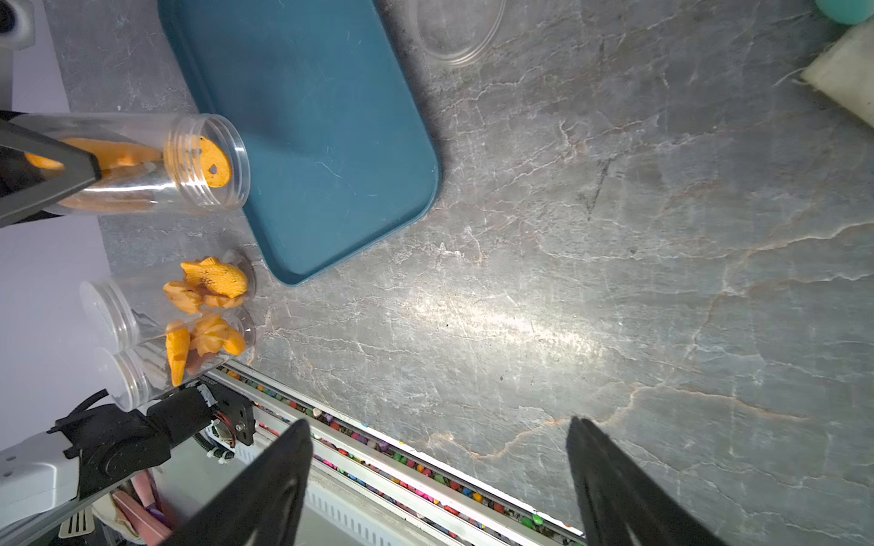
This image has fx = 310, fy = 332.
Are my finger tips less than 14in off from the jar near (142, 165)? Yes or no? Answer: Yes
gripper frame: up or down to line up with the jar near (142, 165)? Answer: Up
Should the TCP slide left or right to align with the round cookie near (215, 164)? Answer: Left
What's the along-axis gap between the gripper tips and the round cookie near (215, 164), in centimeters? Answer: 14.9cm
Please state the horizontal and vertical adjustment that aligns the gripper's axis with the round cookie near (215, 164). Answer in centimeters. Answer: Left: 15.3cm / up: 5.3cm
